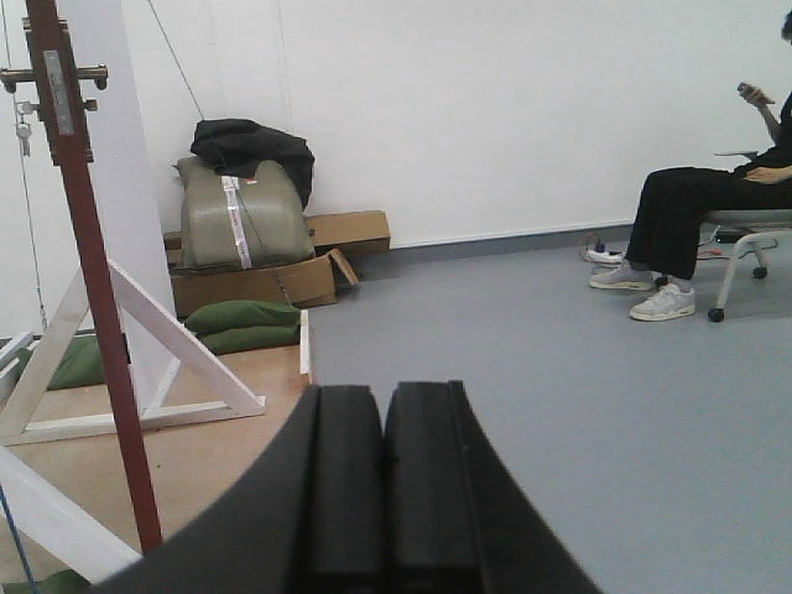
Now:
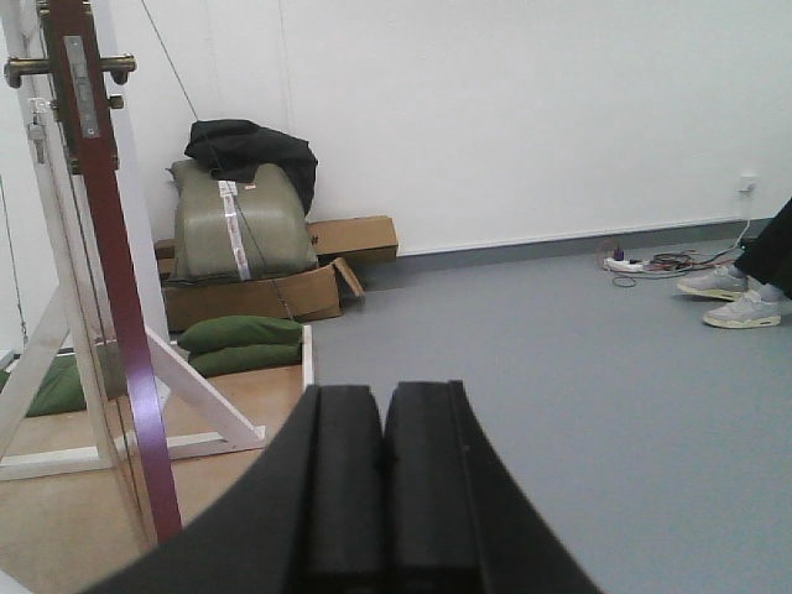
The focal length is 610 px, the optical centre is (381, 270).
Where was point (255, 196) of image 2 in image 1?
[256, 190]
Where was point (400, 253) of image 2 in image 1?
[392, 245]
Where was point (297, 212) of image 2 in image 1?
[296, 206]
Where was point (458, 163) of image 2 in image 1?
[448, 161]
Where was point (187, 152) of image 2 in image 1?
[192, 150]
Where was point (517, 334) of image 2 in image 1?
[499, 319]
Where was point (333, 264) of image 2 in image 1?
[329, 254]
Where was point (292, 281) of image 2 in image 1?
[291, 270]
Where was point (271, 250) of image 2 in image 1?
[271, 241]
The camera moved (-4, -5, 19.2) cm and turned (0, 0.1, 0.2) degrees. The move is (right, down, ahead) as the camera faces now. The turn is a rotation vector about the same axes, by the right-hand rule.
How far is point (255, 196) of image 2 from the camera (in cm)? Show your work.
Match in image 1: (256, 190)
Lens distortion: small
Without the rotation = (256, 190) rotated by (0, -0.1, -0.2) degrees = (255, 190)
Shift in y = 190 − 196 = -6 px, too small to triangulate
Depth ≈ 270.9 cm
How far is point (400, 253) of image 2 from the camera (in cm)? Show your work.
Match in image 1: (392, 245)
Lens distortion: small
Without the rotation = (392, 245) rotated by (0, -0.1, -0.2) degrees = (391, 245)
Shift in x = 391 − 400 = -9 px, too small to triangulate
Depth ≈ 333.1 cm
